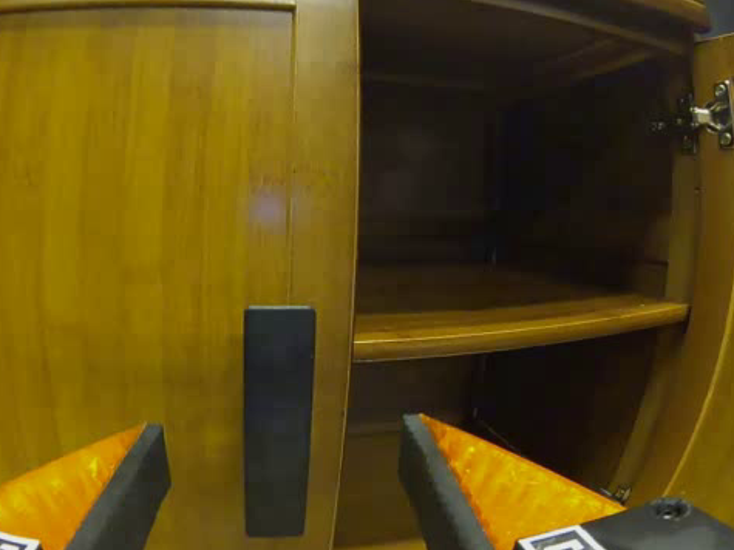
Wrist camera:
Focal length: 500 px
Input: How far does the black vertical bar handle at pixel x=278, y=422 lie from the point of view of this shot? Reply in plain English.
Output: Along the camera's viewing axis, the black vertical bar handle at pixel x=278, y=422 is 227 mm out.
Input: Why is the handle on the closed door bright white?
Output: It isn't white; it's black.
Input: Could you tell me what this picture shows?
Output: A gripper with orange and black fingers is in front of a wooden cabinet, with one door closed and the other open on empty-looking shelving.
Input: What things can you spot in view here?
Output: Wooden cabinet, doors, shelf, handle, metal hinge, gripper fingers
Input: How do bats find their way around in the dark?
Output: Many bats make high-pitched calls and listen for the echoes.
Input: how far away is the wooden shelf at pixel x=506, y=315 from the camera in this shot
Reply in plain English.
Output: The distance between the camera and the wooden shelf at pixel x=506, y=315 comes out to 318 mm.
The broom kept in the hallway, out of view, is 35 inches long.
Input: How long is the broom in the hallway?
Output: 35 inches
